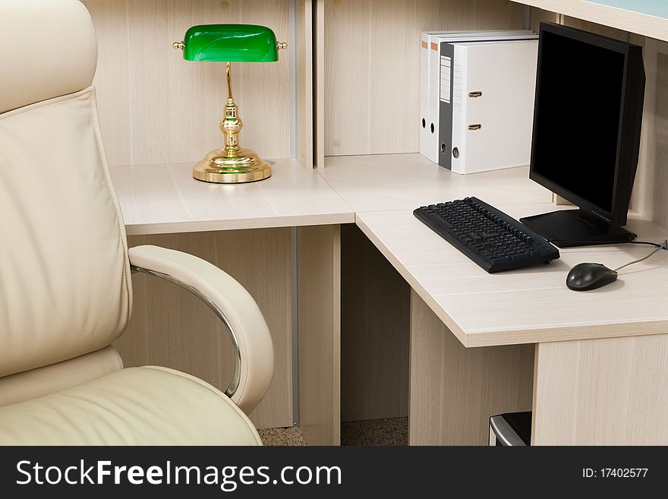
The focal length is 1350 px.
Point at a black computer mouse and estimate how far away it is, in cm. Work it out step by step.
Position in the image: (590, 276)
Opposite edges: (566, 279), (616, 273)
Apparent size = sqrt((616 - 566)^2 + (279 - 273)^2) = 50 px
Physical size: about 9.0 cm
Distance from the camera = focal length * physical size / apparent size = 1350 * 9.0 / 50 = 243.0 cm
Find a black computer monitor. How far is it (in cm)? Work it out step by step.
Position in the image: (586, 134)
Opposite edges: (586, 244), (587, 32)
Apparent size = sqrt((587 - 586)^2 + (244 - 32)^2) = 212 px
Physical size: about 42.1 cm
Distance from the camera = focal length * physical size / apparent size = 1350 * 42.1 / 212 = 268.1 cm
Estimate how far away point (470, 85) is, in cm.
312.7
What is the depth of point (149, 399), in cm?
247.1
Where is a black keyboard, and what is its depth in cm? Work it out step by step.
Position in the image: (486, 234)
Opposite edges: (417, 208), (556, 258)
Apparent size = sqrt((556 - 417)^2 + (258 - 208)^2) = 148 px
Physical size: about 28.5 cm
Distance from the camera = focal length * physical size / apparent size = 1350 * 28.5 / 148 = 260.0 cm
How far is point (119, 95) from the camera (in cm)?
325.0
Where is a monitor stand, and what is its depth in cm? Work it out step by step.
Position in the image: (575, 229)
Opposite edges: (520, 220), (634, 238)
Apparent size = sqrt((634 - 520)^2 + (238 - 220)^2) = 115 px
Physical size: about 23.0 cm
Distance from the camera = focal length * physical size / apparent size = 1350 * 23.0 / 115 = 270.0 cm
